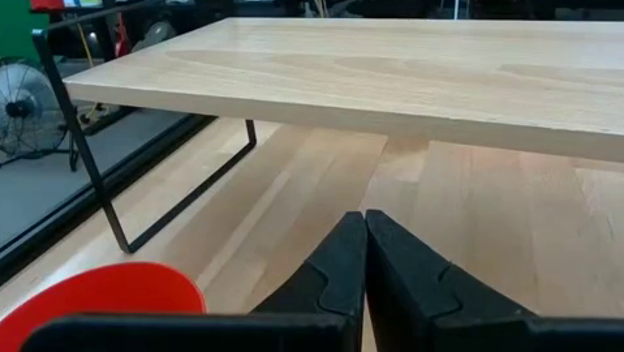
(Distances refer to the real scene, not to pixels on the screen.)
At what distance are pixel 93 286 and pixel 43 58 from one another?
14.5 cm

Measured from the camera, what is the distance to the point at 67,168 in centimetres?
246.2

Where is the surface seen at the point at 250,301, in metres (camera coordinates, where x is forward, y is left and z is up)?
(0.302, 0.043, -0.089)

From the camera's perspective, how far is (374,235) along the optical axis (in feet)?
0.296

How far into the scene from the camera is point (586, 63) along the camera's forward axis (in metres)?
0.222

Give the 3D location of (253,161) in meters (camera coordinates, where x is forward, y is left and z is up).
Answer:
(0.479, 0.066, 0.017)

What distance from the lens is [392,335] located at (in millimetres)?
80

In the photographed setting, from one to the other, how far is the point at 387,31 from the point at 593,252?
22.7 cm

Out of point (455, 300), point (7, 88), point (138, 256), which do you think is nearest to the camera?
point (455, 300)

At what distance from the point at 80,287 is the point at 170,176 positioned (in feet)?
0.705

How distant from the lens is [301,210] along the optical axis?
0.391 metres

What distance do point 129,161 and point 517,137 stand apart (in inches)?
16.39

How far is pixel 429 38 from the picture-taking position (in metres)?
0.293

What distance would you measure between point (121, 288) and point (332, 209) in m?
0.189

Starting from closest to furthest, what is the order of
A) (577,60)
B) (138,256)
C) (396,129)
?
(396,129) < (577,60) < (138,256)

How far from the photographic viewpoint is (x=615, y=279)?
0.289 metres

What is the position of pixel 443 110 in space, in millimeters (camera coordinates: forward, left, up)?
(184, -58, 29)

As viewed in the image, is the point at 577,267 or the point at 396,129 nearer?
the point at 396,129

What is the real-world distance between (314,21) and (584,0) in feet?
2.970

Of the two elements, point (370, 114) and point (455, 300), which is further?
point (370, 114)

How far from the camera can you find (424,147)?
47.5cm

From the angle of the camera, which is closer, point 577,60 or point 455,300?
point 455,300

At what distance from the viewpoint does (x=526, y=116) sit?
0.170 metres
